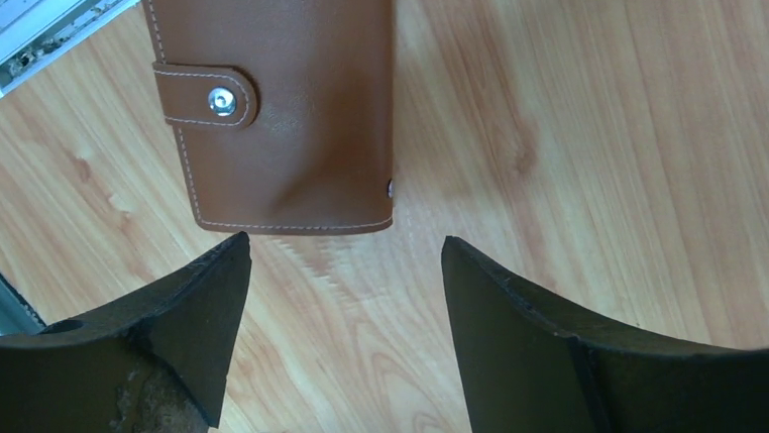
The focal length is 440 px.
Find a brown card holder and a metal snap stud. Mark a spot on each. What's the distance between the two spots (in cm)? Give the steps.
Brown card holder: at (270, 28), depth ≈ 13.7 cm
Metal snap stud: at (220, 99), depth ≈ 14.5 cm
Offset across the image ≈ 2.7 cm
Depth offset = 14.5 - 13.7 = 0.8 cm
Total distance = sqrt(offset across the image^2 + depth offset^2) = sqrt(2.7^2 + 0.8^2) = 2.8 cm
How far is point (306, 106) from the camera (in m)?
0.15
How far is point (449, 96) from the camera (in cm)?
15.4
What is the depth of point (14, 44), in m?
0.19
